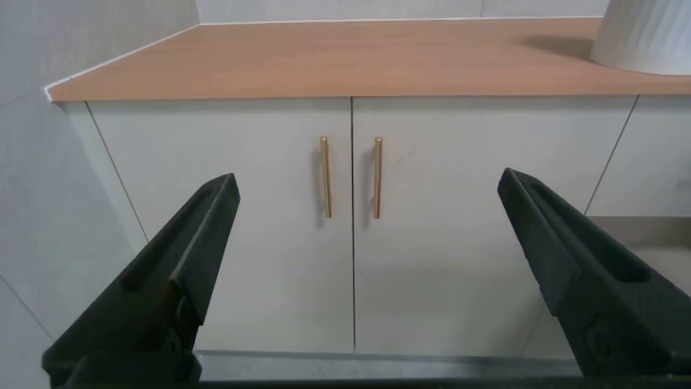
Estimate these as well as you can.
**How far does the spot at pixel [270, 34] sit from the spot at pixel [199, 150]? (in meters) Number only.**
0.394

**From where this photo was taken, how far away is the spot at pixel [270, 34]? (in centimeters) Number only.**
79.0

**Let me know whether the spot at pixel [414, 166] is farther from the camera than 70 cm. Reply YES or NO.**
NO.

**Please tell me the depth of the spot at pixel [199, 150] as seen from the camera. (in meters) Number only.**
0.535

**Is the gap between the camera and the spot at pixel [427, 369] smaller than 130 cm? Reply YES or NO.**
YES.

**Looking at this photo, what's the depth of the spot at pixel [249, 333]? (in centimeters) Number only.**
81.3

